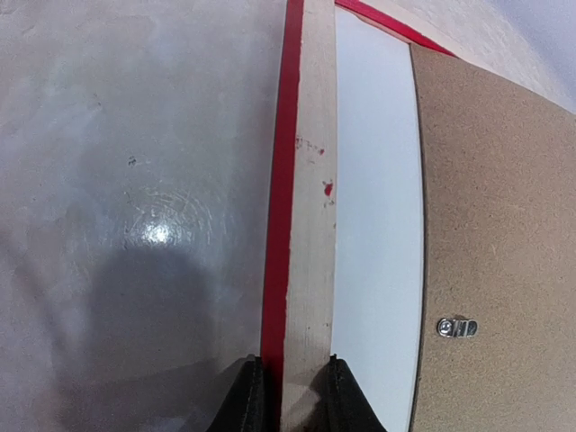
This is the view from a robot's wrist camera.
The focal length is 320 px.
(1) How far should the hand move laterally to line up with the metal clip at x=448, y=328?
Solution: Maybe 6.7 cm to the right.
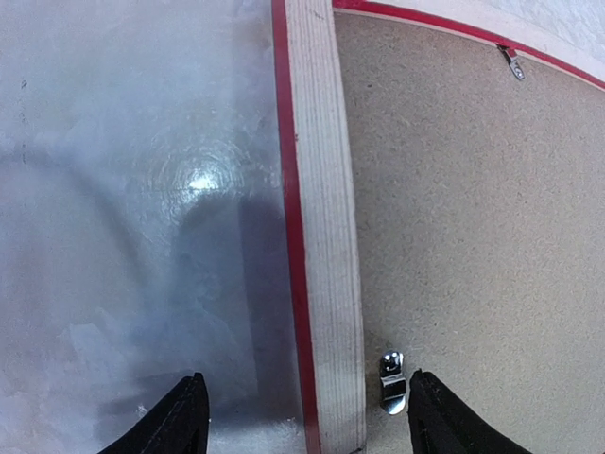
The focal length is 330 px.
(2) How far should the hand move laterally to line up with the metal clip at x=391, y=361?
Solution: Maybe 2.7 cm to the right.
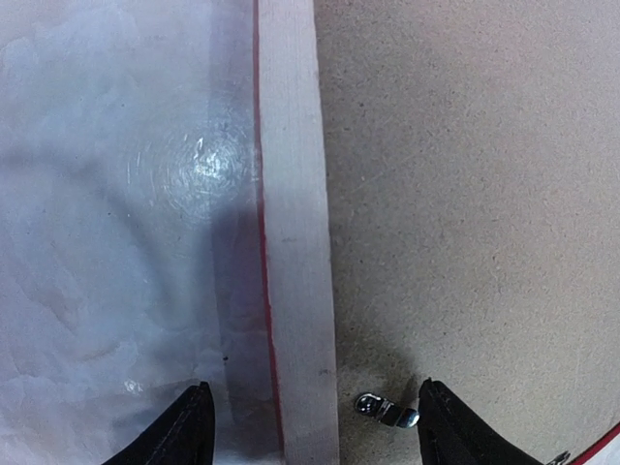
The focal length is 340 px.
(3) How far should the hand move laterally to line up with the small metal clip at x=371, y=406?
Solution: Maybe 1.8 cm to the right.
